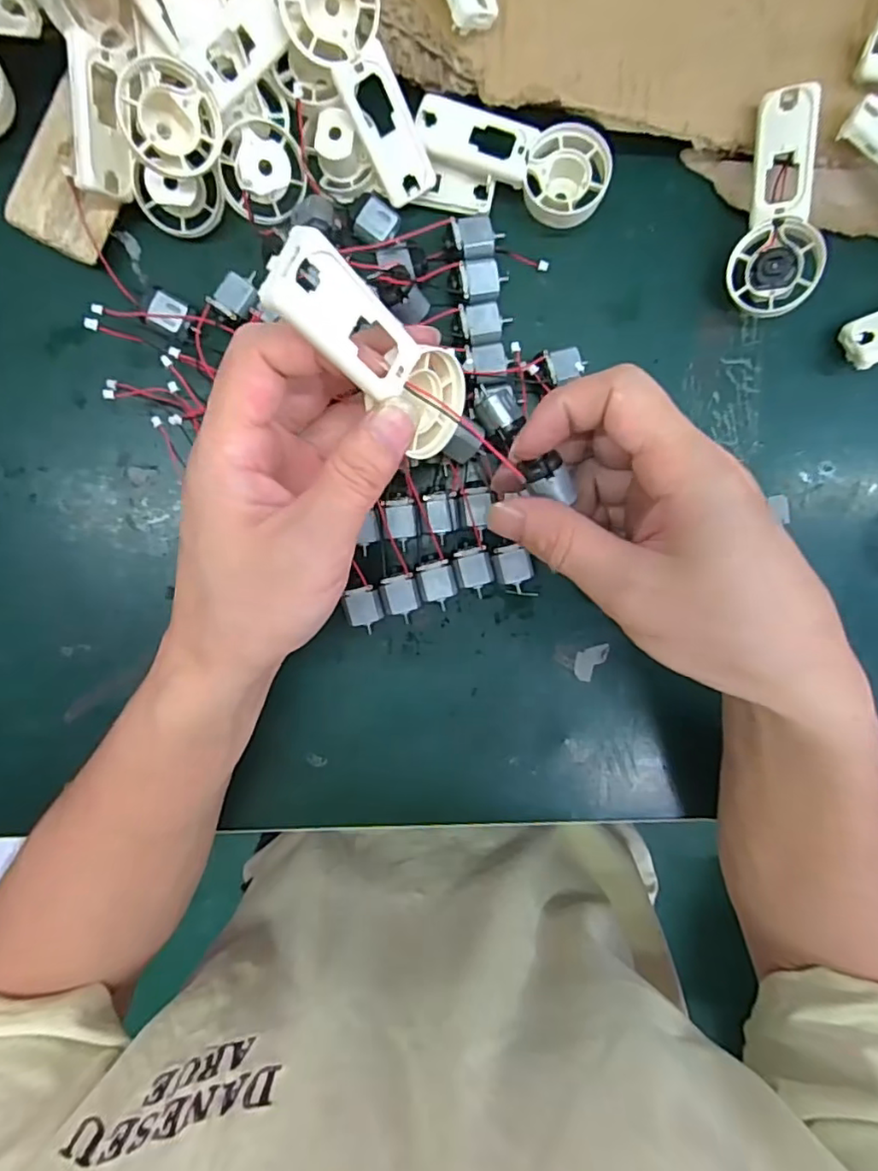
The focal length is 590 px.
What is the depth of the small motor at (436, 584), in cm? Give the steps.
Endpoints: (439, 561), (439, 603)
Real size ~ 2.2 cm
Size in the image = 603 - 561 = 42 px
Distance = focal length * real size / size in the image = 590 * 2.2 / 42 = 30.9 cm
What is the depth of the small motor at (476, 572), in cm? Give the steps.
Endpoints: (476, 547), (476, 590)
Real size ~ 2.2 cm
Size in the image = 590 - 547 = 43 px
Distance = focal length * real size / size in the image = 590 * 2.2 / 43 = 30.2 cm
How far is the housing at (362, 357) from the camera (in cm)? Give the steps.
Endpoints: (271, 257), (452, 440)
Real size ~ 8.4 cm
Size in the image = sqrt((452 - 271)**2 + (440 - 257)**2) = 257 px
Distance = focal length * real size / size in the image = 590 * 8.4 / 257 = 19.3 cm
